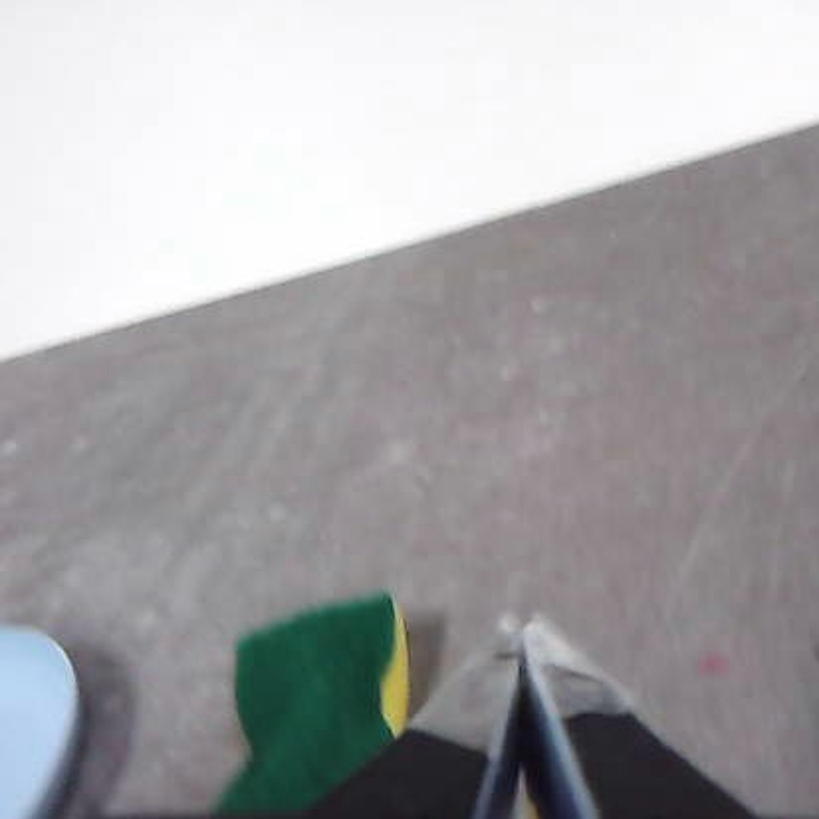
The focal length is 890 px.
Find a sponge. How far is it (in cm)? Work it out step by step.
Position in the image: (320, 675)
Endpoints: (236, 702), (407, 702)
Size in the image = 407 − 236 = 171 px
Actual size ≈ 6.3 cm
Depth = focal length × actual size ÷ size in the image = 890 × 6.3 ÷ 171 = 32.8 cm
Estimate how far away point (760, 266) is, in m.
0.56
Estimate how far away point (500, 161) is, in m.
0.74
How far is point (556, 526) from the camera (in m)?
0.41
